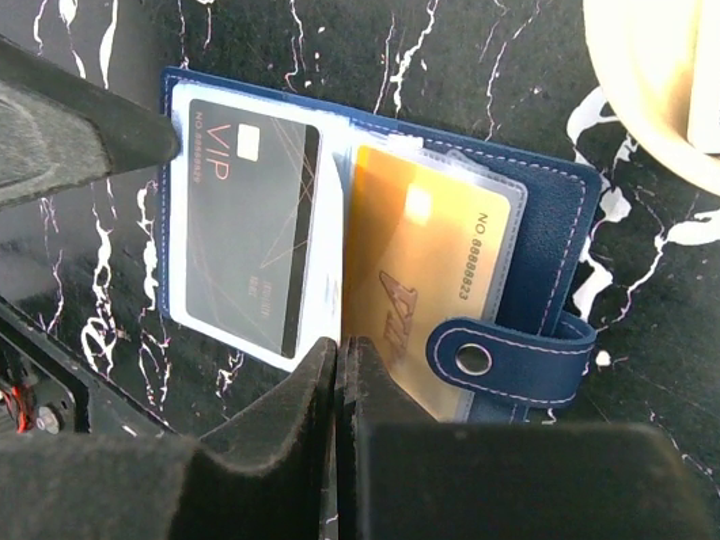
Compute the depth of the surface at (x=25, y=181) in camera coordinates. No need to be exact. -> 12 cm.
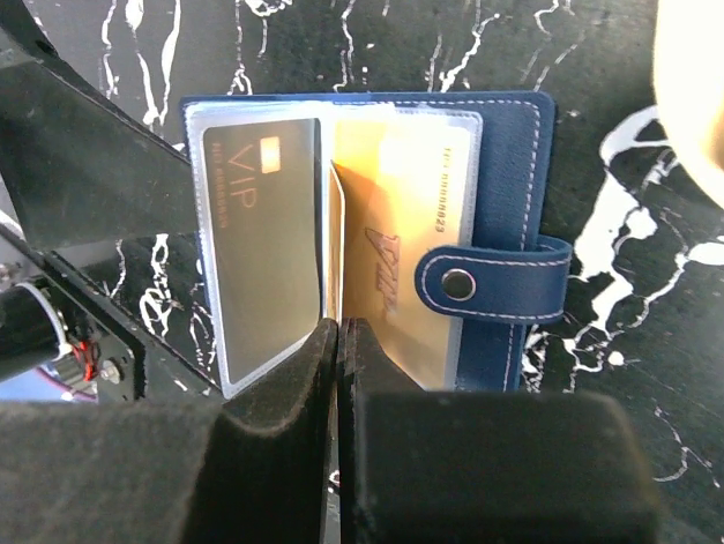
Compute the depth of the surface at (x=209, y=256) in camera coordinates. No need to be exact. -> 14 cm.
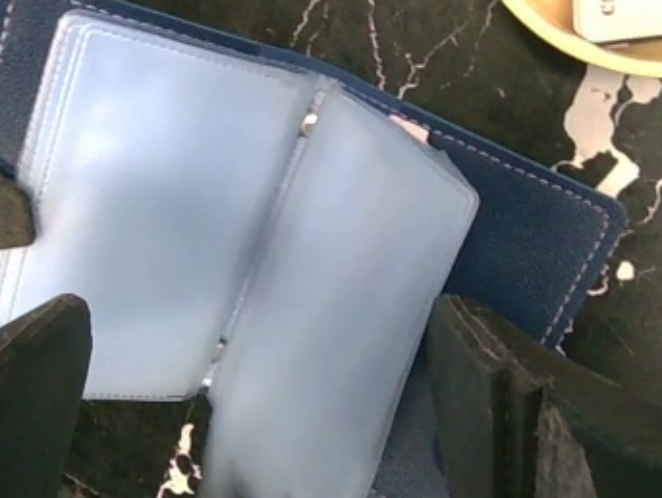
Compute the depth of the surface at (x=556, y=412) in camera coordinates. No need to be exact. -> 9 cm.
